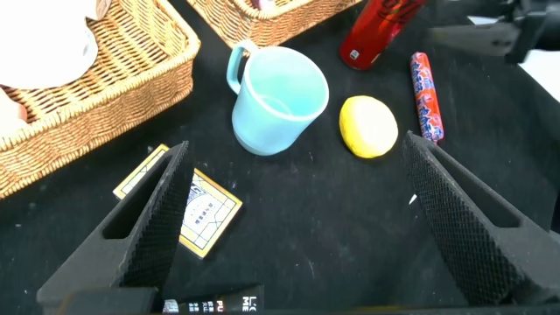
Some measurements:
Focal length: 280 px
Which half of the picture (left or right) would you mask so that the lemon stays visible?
left
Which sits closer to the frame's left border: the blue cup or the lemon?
the blue cup
